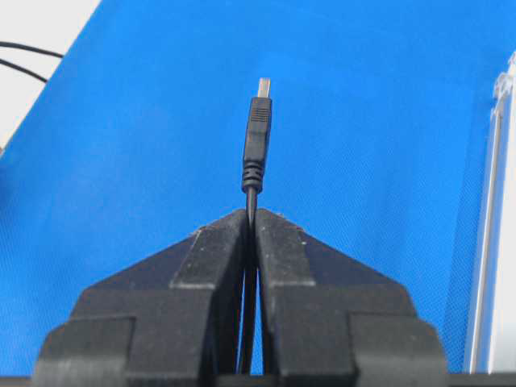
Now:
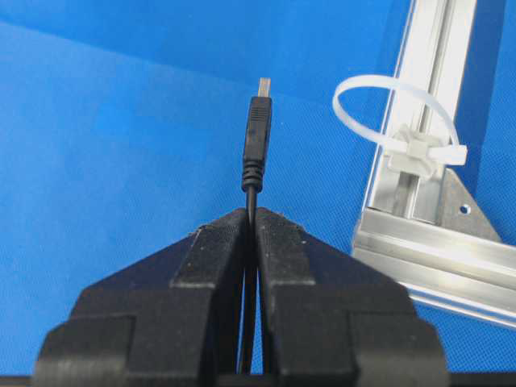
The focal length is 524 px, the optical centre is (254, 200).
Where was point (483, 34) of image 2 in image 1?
out of view
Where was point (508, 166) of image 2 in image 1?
out of view
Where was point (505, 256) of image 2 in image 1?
out of view
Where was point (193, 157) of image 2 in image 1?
out of view
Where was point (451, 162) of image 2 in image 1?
out of view
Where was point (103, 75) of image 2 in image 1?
out of view
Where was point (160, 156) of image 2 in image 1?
out of view
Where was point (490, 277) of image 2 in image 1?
out of view
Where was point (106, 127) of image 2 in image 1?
out of view
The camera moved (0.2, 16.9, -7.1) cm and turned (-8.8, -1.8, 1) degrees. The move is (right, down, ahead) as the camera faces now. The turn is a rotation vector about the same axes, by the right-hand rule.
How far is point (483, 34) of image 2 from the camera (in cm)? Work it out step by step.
Match in image 1: out of view, so can't triangulate
Depth ≈ 28.5 cm
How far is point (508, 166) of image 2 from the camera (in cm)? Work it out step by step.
Match in image 1: out of view, so can't triangulate
Depth ≈ 25.8 cm
